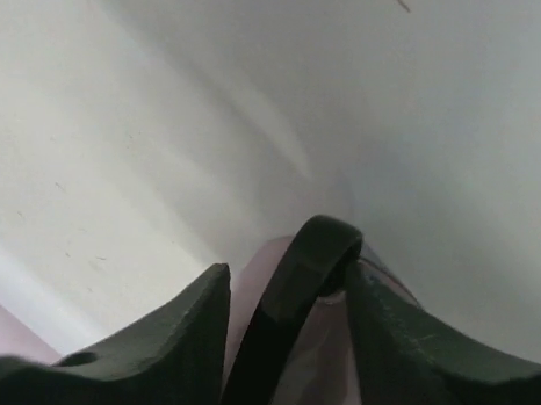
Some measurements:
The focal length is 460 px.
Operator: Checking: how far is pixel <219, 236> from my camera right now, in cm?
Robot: Its depth is about 21 centimeters.
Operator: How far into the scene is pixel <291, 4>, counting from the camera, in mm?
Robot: Somewhere near 118 millimeters.
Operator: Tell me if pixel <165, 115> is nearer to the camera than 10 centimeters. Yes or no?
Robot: no
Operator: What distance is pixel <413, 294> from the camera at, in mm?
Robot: Roughly 161 millimeters from the viewpoint.
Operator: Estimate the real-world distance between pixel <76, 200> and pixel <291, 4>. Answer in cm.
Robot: That's roughly 21 centimeters.
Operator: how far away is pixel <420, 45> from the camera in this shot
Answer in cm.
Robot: The depth is 11 centimeters.
